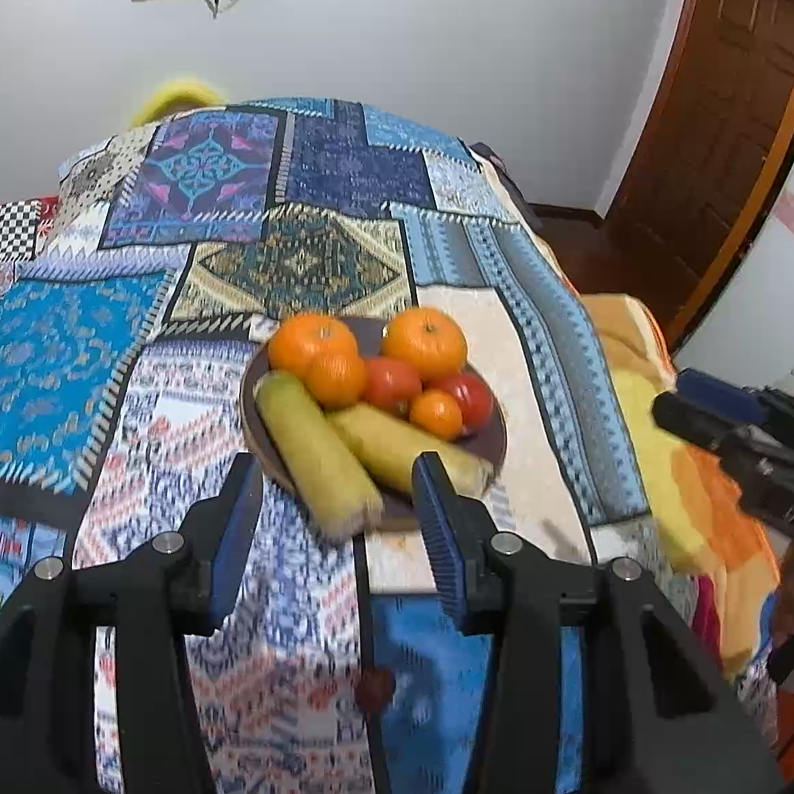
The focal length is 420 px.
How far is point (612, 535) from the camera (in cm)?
24.8
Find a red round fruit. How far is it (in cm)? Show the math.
Location: (468, 389)
Edge pixels: (451, 375), (487, 424)
Apparent span = √((487 - 451)² + (424 - 375)²) = 61 px
Physical span ≈ 4.3 cm
Distance = focal length · physical span / apparent span = 420 · 4.3 / 61 = 29.6 cm
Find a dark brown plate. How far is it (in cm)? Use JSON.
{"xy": [491, 441], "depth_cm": 28.6}
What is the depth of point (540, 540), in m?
0.243
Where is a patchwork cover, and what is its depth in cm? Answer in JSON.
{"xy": [53, 392], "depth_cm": 26.7}
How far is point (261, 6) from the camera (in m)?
0.914
